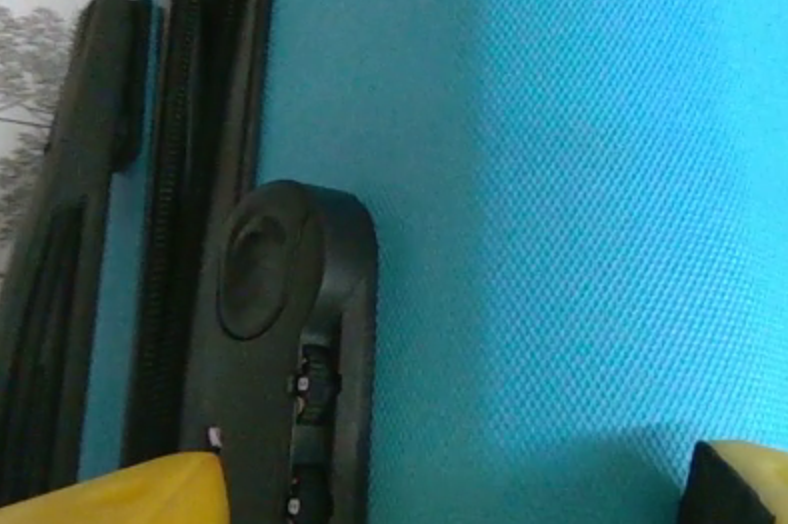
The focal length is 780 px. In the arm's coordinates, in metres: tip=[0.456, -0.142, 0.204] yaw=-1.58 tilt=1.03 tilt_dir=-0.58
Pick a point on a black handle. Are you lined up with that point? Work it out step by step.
Black handle: pixel (291, 361)
Going straight down, the gripper lands at: (351, 487)
Error right in the picture ≈ -0.009 m
Error up in the picture ≈ 0.017 m
Picture right, in the arm's axes = (cos(yaw), sin(yaw)) = (cos(-1.58), sin(-1.58)) = (-0.009, -1.000)
Picture up, in the arm's axes = (-sin(yaw), cos(yaw)) = (1.000, -0.009)
Move = error right * picture right + error up * picture up = -0.009 * (-0.009, -1.000) + 0.017 * (1.000, -0.009) = (0.017, 0.009) m
Goal = tip + move = (0.456, -0.142) + (0.017, 0.009) = (0.473, -0.133) m
Distance to move = sqrt(0.017^2 + 0.009^2) = 0.019 m
Lined up (within 0.02 m)? 0.019 < 0.02, so yes
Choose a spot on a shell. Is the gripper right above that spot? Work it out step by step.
Shell: pixel (641, 163)
Going straight down, the gripper lands at: (351, 487)
Error right in the picture ≈ 0.027 m
Error up in the picture ≈ 0.045 m
Picture right, in the arm's axes = (cos(yaw), sin(yaw)) = (cos(-1.58), sin(-1.58)) = (-0.009, -1.000)
Picture up, in the arm's axes = (-sin(yaw), cos(yaw)) = (1.000, -0.009)
Move = error right * picture right + error up * picture up = 0.027 * (-0.009, -1.000) + 0.045 * (1.000, -0.009) = (0.045, -0.027) m
Goal = tip + move = (0.456, -0.142) + (0.045, -0.027) = (0.501, -0.169) m
Distance to move = sqrt(0.045^2 + (-0.027)^2) = 0.052 m
Lined up (within 0.02 m)? 0.052 >= 0.02, so no
